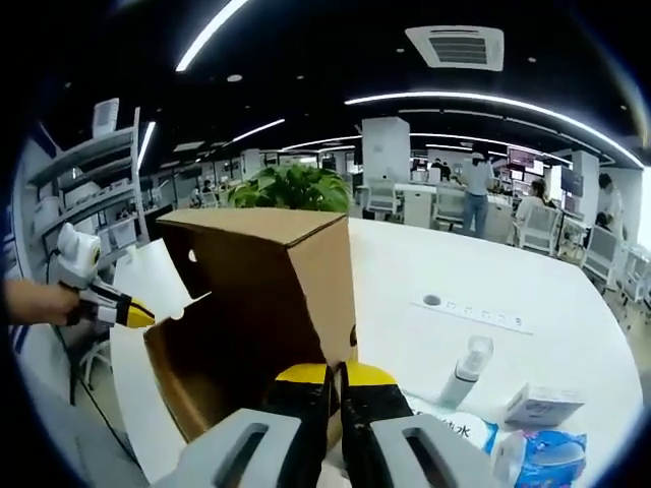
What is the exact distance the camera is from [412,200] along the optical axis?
292.7 centimetres

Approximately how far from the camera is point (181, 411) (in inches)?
7.35

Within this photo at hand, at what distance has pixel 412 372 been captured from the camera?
271 millimetres

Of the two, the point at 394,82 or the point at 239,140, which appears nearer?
the point at 394,82

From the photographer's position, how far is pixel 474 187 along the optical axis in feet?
7.02

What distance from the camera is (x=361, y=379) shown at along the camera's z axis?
0.281ft

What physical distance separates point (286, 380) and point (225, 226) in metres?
0.08

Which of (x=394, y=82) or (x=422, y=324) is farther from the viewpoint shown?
(x=394, y=82)

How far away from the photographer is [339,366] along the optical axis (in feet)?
0.35

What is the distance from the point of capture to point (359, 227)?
100.7cm

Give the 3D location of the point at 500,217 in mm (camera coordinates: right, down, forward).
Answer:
(2249, -601, 2284)

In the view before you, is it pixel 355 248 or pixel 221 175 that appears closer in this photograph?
pixel 355 248

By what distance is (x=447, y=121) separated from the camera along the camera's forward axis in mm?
4450

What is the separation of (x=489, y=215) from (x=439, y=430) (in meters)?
3.17

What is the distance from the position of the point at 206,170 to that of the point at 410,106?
5.91 meters

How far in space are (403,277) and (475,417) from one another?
421 mm

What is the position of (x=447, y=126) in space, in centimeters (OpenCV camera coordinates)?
(316.1, -386.2, 470.6)

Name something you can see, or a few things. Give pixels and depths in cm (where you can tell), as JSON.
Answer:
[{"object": "box", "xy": [244, 336], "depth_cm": 28.3}, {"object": "socket strip", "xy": [478, 313], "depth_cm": 37.1}, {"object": "white carton", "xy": [544, 407]}, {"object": "spray bottle", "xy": [463, 371], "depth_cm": 16.9}]
